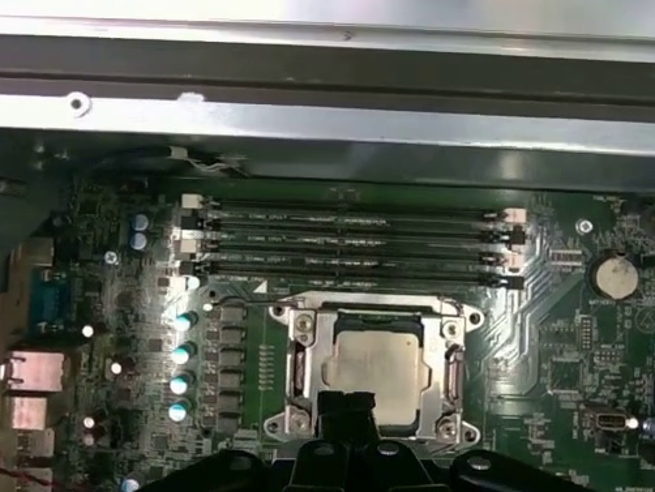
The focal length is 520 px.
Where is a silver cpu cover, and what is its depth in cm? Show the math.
Location: (396, 346)
Endpoints: (287, 365), (463, 373)
Apparent size = √((463 - 287)² + (373 - 365)²) = 176 px
Physical size ≈ 8.2 cm
Depth = focal length × physical size / apparent size = 520 × 8.2 / 176 = 24.2 cm
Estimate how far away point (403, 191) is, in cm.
24.9
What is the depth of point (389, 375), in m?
0.24
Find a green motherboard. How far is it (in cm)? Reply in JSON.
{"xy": [500, 316], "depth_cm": 24.8}
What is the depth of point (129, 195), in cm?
25.1
